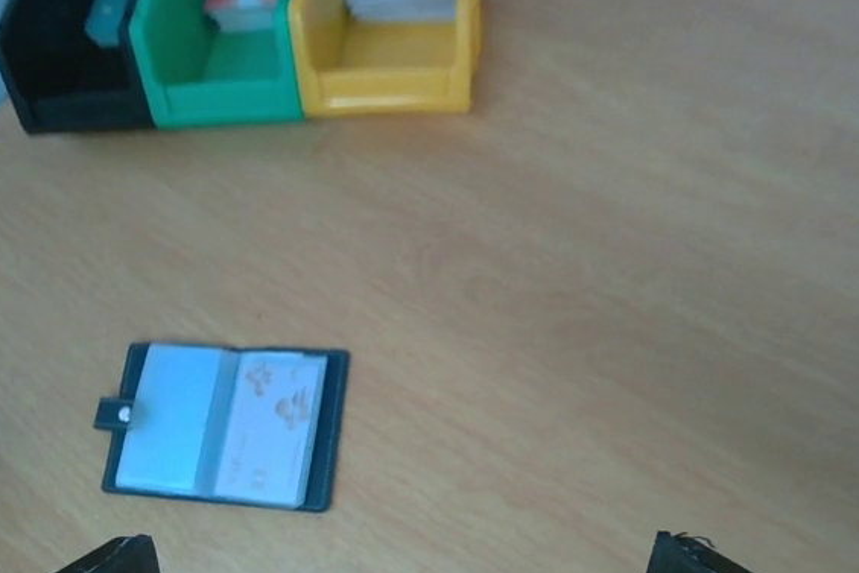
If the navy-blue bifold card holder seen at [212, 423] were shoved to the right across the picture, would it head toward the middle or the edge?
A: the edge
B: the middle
B
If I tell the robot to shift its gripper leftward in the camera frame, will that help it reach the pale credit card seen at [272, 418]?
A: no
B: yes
B
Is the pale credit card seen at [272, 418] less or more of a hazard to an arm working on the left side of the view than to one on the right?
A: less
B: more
B
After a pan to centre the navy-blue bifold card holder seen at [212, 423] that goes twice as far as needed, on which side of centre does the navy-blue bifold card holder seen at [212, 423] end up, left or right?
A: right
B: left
A
